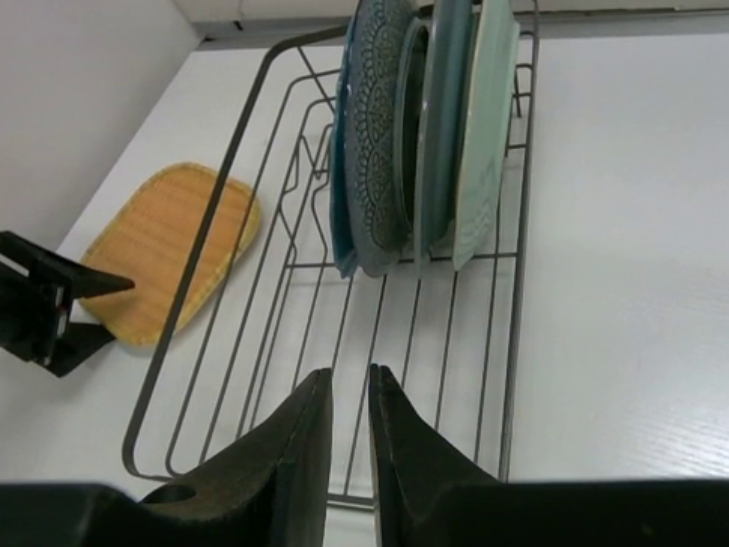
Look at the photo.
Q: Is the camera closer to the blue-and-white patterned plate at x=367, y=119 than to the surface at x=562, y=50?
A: Yes.
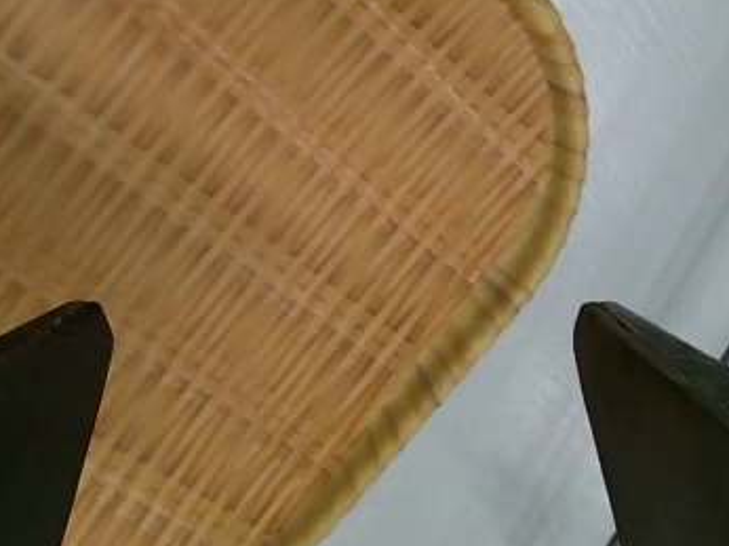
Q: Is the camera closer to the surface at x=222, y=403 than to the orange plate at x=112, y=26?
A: No.
